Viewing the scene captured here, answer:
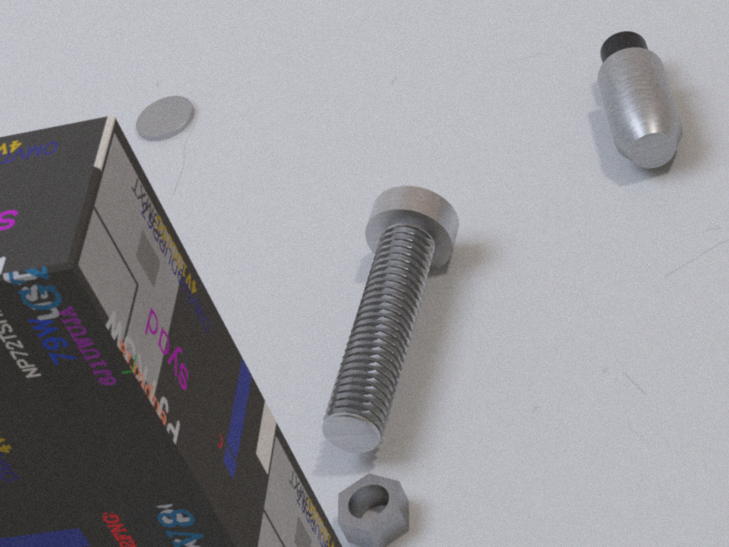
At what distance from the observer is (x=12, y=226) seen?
338 millimetres

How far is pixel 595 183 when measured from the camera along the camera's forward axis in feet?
1.87

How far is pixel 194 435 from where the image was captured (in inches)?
14.37

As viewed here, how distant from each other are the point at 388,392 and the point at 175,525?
0.15 m

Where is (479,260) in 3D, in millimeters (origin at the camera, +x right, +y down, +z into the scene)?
(32, -3, 563)

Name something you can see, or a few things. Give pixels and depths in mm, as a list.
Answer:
- bolt (387,311): 532 mm
- plug (638,101): 559 mm

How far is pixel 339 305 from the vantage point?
568mm

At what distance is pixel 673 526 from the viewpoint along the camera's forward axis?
18.78 inches

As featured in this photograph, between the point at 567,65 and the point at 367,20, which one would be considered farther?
the point at 367,20

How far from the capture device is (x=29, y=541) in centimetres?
38.1

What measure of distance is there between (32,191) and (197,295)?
0.05 metres

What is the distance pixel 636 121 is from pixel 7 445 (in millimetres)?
250

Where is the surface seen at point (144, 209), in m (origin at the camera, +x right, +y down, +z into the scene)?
(-0.039, -0.011, 0.359)

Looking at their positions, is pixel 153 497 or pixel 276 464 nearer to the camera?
pixel 153 497

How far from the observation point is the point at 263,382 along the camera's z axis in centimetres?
55.6

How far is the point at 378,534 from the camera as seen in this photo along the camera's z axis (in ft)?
1.63

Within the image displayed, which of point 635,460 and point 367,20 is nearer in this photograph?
point 635,460
